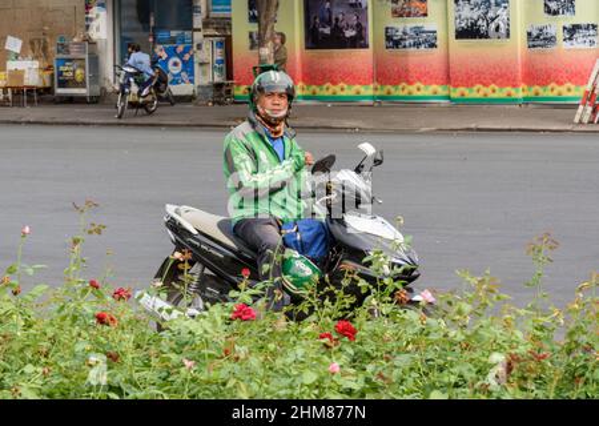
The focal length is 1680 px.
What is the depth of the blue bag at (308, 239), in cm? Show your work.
Edge pixels: (317, 219), (317, 265)
True span ≈ 24.0 cm
Span in the image = 265 − 219 = 46 px
Distance from the camera = focal length × true span ÷ span in the image = 1680 × 24.0 ÷ 46 = 876.5 cm
